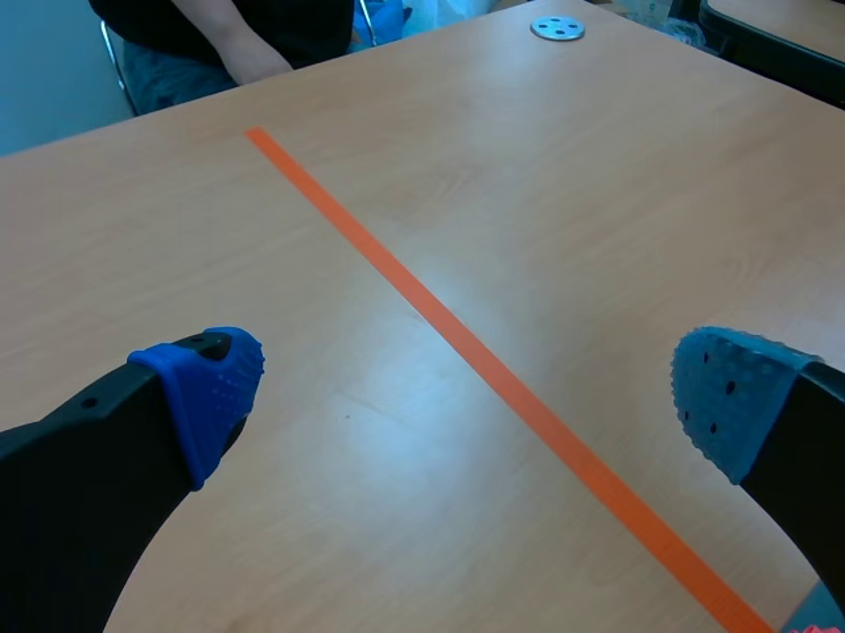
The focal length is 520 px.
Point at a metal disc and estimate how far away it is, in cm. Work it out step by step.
Location: (557, 27)
Opposite edges: (531, 29), (584, 29)
Size in the image = 584 - 531 = 53 px
Real size: about 7.2 cm
Depth = focal length * real size / size in the image = 520 * 7.2 / 53 = 70.6 cm
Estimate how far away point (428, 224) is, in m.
0.444
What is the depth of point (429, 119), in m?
0.543
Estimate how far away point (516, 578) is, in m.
0.276
